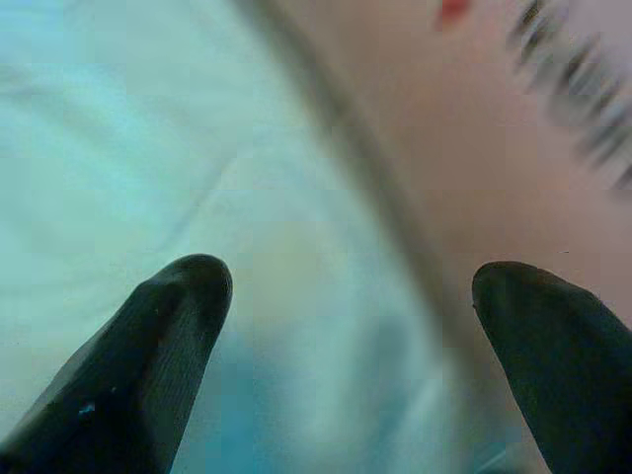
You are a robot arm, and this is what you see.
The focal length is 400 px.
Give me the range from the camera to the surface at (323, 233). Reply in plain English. That's 172 mm.
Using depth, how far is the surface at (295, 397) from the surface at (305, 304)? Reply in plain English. About 34 mm, straight-line.
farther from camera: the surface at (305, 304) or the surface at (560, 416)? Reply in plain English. The surface at (305, 304), I'd say.
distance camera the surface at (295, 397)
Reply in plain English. The camera is 145 mm from the surface at (295, 397).
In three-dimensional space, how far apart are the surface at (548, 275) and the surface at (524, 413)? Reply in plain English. I get 29 mm.
